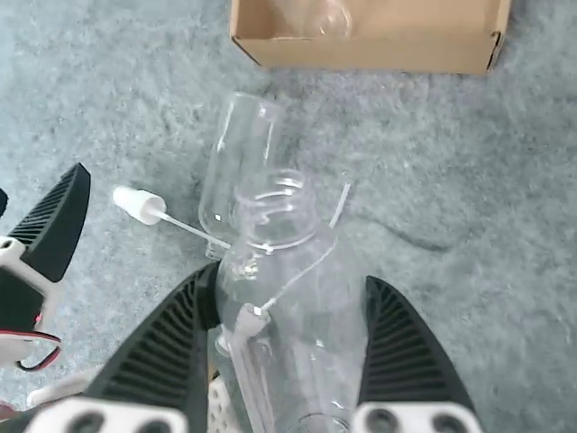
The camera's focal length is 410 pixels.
Q: So how far away from us is the spot at (324,323) in this picture (cm)? A rough figure will do.
A: 12 cm
Q: I want to know how far the spot at (336,148) is from the camera. Report lengths in cm. A rough figure will do.
A: 28 cm
Q: Looking at this photo, what's the depth of the spot at (74,220) (cm)? A rough figure will do.
A: 22 cm
Q: I wonder if the spot at (202,222) is further away from the camera than the spot at (446,280). (yes/no)
A: Yes
Q: Distance between the spot at (74,220) and the spot at (13,41) please
Report lengths in cm. A rough figure will do.
A: 29 cm
Q: Estimate the camera's range to the spot at (410,98). Report lengths in cm. A rough figure will do.
A: 27 cm
